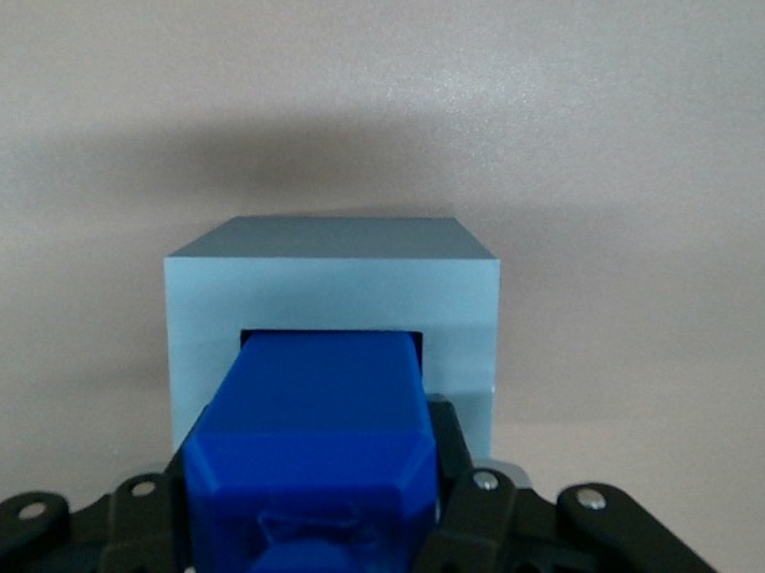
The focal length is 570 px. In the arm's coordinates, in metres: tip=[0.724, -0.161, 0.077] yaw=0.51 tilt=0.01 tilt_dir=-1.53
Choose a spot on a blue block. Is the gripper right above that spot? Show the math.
Blue block: at (311, 476)
Spot straight below the gripper: (348, 319)
Gap right in the image ≈ 0.000 m
Gap up in the image ≈ 0.017 m (measured in the arm's xy plane; from this camera angle, the point appears below the landing spot)
Image right, in the arm's axes = (cos(yaw), sin(yaw)) = (cos(0.51), sin(0.51)) = (0.873, 0.488)
Image up, in the arm's axes = (-sin(yaw), cos(yaw)) = (-0.488, 0.873)
Move = gap right × image right + gap up × image up = 0.000 × (0.873, 0.488) + 0.017 × (-0.488, 0.873) = (-0.008, 0.015) m
Goal = tip + move = (0.724, -0.161) + (-0.008, 0.015) = (0.716, -0.146) m
Length of the move = √((-0.008)² + 0.015²) = 0.017 m
Lined up (within 0.02 m)? 0.017 < 0.02, so yes
